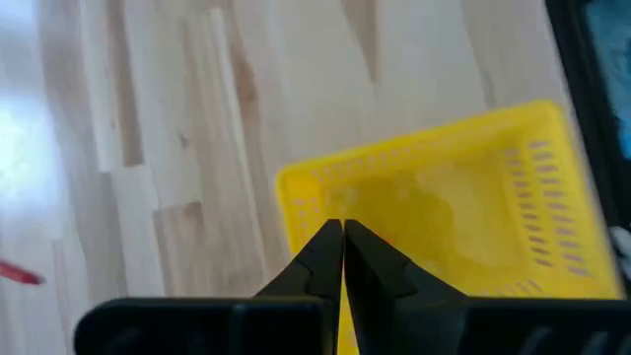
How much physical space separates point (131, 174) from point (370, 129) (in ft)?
0.658

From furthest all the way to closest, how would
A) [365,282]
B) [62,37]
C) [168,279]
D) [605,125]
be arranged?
[62,37], [168,279], [605,125], [365,282]

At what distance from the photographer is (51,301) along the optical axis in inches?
10.68

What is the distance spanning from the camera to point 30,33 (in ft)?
0.954

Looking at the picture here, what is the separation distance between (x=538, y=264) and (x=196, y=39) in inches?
12.10

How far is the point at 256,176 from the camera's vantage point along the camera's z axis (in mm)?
250

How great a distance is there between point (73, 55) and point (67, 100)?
0.040 m

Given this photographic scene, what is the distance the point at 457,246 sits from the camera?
0.223 m

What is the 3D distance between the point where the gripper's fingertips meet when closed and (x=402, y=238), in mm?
131

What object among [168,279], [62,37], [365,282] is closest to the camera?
[365,282]

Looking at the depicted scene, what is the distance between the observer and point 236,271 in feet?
0.815

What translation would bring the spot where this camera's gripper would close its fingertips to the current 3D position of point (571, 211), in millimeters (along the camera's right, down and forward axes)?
(133, -1, 69)

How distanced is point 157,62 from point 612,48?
34.3 cm

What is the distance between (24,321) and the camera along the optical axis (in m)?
0.274

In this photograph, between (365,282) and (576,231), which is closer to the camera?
(365,282)

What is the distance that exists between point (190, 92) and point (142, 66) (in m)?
0.052

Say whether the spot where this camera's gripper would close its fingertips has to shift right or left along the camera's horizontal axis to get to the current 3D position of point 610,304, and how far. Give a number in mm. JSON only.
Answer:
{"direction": "right", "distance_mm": 23}

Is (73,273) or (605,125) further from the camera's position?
(73,273)

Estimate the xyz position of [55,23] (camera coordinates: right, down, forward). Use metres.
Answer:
(-0.238, -0.143, 0.287)

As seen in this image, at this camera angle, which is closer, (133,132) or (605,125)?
(605,125)

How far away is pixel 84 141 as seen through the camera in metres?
0.276

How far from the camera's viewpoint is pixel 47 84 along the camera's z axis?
11.22 inches

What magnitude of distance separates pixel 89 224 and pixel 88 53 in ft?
0.494

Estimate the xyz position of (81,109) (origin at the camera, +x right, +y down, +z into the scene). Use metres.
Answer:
(-0.208, -0.062, 0.278)

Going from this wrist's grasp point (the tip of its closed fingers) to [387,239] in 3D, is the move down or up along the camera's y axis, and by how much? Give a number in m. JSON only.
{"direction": "down", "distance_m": 0.023}

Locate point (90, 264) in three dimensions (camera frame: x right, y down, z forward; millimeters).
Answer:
(-193, 72, 268)

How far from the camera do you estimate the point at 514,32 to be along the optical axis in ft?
0.746
